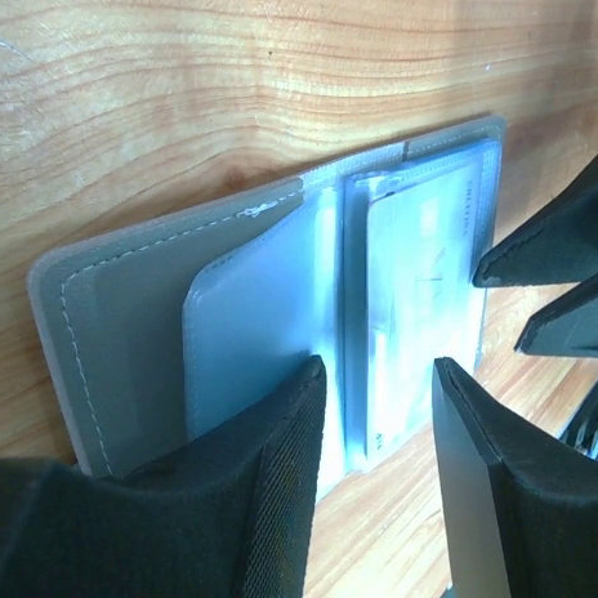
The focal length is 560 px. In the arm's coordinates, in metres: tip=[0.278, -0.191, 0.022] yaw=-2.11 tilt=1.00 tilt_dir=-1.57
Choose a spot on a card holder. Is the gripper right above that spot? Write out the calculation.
Card holder: pixel (188, 302)
Where the gripper would land: (356, 355)
Error right in the picture ≈ -0.048 m
Error up in the picture ≈ 0.034 m
Picture right, in the arm's axes = (cos(yaw), sin(yaw)) = (cos(-2.11), sin(-2.11)) = (-0.513, -0.858)
Picture up, in the arm's axes = (-sin(yaw), cos(yaw)) = (0.858, -0.513)
Move = error right * picture right + error up * picture up = -0.048 * (-0.513, -0.858) + 0.034 * (0.858, -0.513) = (0.054, 0.024) m
Goal = tip + move = (0.278, -0.191) + (0.054, 0.024) = (0.332, -0.167) m
Distance to move = sqrt(0.054^2 + 0.024^2) = 0.059 m
Lined up (within 0.02 m)? 0.059 >= 0.02, so no
